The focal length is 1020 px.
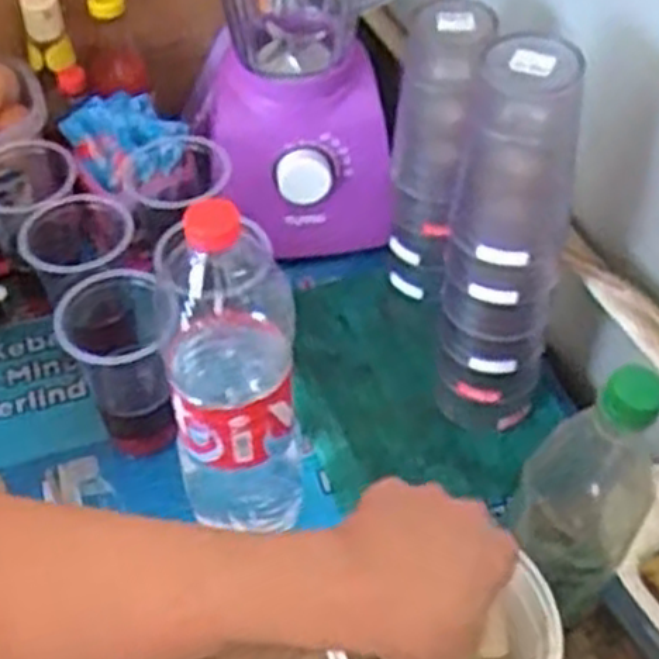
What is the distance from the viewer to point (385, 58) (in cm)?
100.8

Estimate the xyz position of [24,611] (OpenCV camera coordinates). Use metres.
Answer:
(-0.125, 0.116, 0.422)

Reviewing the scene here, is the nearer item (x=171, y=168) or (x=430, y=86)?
(x=430, y=86)

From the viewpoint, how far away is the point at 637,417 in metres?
0.547

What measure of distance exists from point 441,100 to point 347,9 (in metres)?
0.154

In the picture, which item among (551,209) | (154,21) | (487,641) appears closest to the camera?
(487,641)

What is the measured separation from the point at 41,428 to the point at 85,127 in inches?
10.92

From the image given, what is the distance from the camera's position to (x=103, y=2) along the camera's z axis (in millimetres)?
927

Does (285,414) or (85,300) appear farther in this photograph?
(85,300)

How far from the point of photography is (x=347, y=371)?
0.898 metres

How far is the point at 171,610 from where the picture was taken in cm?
45.2

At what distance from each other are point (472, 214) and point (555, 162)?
0.069 m

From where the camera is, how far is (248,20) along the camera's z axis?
86.9cm

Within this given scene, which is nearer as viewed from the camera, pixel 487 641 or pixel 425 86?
pixel 487 641

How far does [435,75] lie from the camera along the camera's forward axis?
2.442 ft

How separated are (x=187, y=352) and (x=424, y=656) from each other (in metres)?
0.273

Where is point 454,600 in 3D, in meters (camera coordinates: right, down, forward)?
(0.061, 0.132, 0.509)

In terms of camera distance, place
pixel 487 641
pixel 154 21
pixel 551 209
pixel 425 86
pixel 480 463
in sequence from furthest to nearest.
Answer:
pixel 154 21 > pixel 480 463 > pixel 425 86 > pixel 551 209 > pixel 487 641

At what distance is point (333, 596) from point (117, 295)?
0.414m

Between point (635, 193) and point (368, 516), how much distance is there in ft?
1.185

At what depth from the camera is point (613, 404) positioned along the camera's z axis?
546mm

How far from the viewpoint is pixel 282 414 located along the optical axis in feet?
2.227

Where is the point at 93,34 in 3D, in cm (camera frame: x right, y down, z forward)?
(-22.3, -27.9, 94.8)
